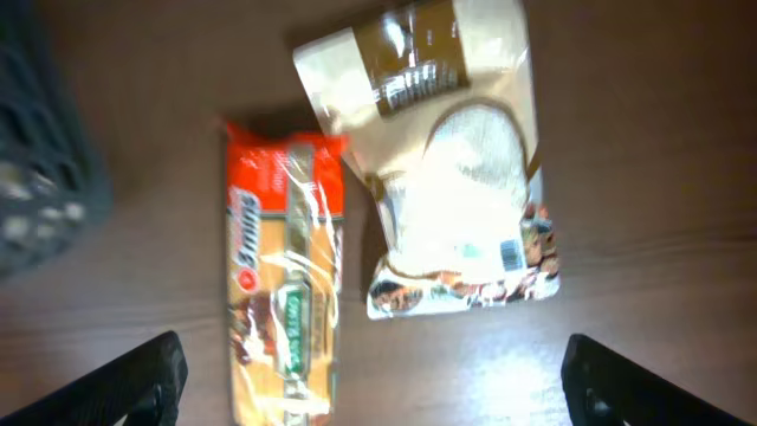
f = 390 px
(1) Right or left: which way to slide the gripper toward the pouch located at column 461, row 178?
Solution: Right.
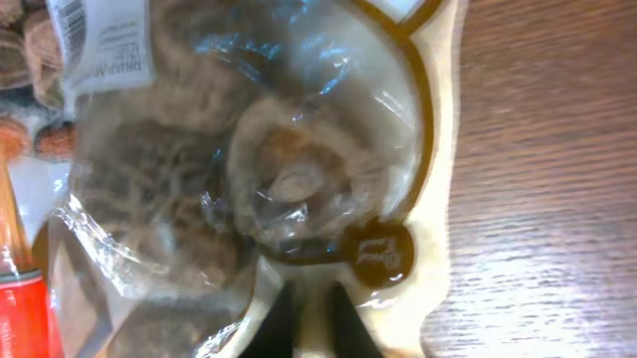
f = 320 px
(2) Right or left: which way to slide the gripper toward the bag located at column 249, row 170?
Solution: Left.
